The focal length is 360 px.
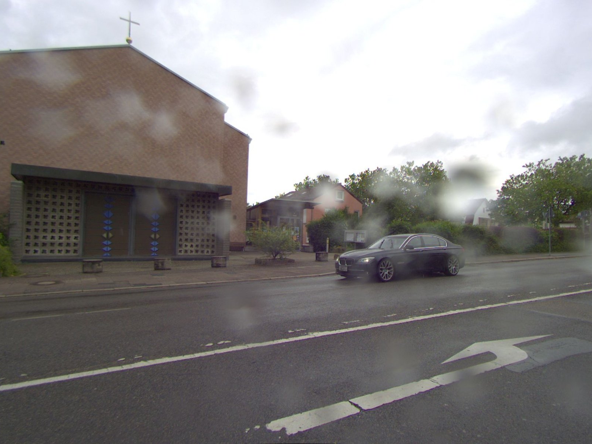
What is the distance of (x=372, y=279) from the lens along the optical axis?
11.3 m

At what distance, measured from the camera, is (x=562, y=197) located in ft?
167

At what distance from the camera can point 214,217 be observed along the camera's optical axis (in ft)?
68.6

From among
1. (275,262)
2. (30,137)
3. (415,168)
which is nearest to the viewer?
(275,262)

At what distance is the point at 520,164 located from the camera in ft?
173

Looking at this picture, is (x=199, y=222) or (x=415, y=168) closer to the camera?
(x=199, y=222)

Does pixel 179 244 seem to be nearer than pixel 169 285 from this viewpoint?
No

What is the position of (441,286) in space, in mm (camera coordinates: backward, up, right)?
(-9141, -1570, 3686)

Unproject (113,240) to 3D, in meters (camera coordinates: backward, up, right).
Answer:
(-18.29, -0.90, -9.11)

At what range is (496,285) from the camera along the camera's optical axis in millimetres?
9420

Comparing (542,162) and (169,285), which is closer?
(169,285)

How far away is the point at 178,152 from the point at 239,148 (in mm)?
6035

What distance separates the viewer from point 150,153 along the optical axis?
2259 cm

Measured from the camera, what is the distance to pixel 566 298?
24.6 ft

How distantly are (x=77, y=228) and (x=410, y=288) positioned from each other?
15629mm

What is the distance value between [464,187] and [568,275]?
39992 millimetres

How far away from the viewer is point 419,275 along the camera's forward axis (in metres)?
11.6

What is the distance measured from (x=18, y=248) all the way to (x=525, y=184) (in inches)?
2320

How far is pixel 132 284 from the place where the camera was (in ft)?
33.7

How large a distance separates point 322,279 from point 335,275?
3.50ft

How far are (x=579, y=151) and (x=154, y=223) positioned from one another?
55.7 meters

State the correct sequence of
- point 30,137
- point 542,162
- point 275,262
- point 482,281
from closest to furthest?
point 482,281, point 275,262, point 30,137, point 542,162

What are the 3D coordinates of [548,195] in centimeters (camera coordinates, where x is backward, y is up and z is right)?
(-4683, 326, 3276)
